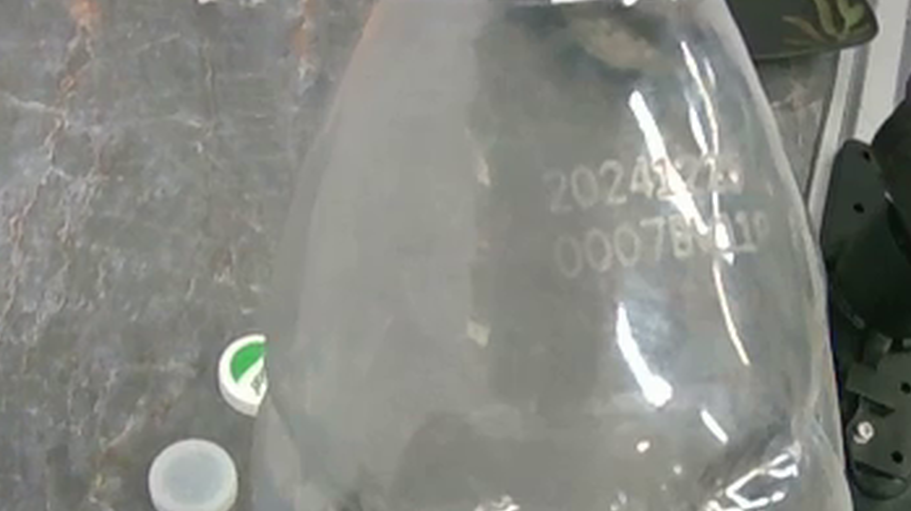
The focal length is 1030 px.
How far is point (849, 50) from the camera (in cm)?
62.1
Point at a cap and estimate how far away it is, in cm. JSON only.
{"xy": [191, 478], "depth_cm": 39.2}
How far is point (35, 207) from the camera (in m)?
0.432
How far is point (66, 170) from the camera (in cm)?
44.3
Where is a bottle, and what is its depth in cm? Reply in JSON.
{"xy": [552, 496], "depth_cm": 7.6}
